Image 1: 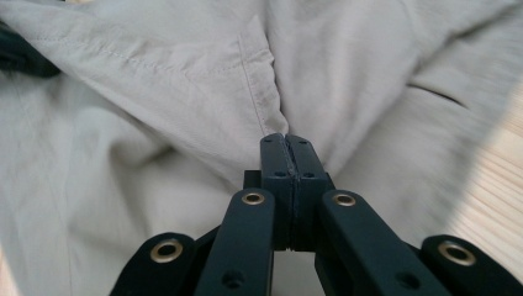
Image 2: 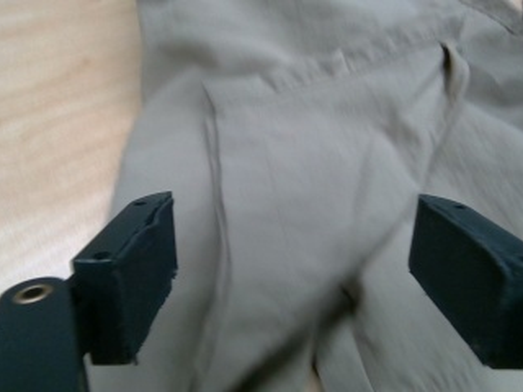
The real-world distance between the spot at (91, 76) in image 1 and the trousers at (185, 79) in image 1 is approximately 0.063 m.
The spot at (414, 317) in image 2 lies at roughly 0.129 m from the camera.
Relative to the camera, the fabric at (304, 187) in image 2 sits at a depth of 0.167 m.
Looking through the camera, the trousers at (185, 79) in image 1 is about 0.184 m away.
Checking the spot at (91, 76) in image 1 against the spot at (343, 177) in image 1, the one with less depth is the spot at (343, 177) in image 1.
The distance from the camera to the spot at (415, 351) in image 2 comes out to 0.120 m.
